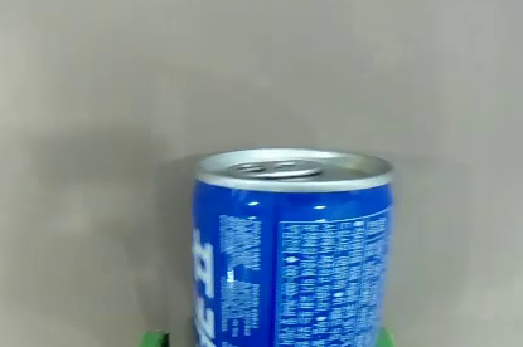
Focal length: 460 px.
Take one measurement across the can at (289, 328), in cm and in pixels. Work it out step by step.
Physical span ~ 4.8 cm
Edges: (194, 328), (378, 328)
Span in pixels = 378 - 194 = 184 px
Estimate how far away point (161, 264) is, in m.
0.152
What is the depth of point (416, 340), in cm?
15.6
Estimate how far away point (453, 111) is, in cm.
13.2
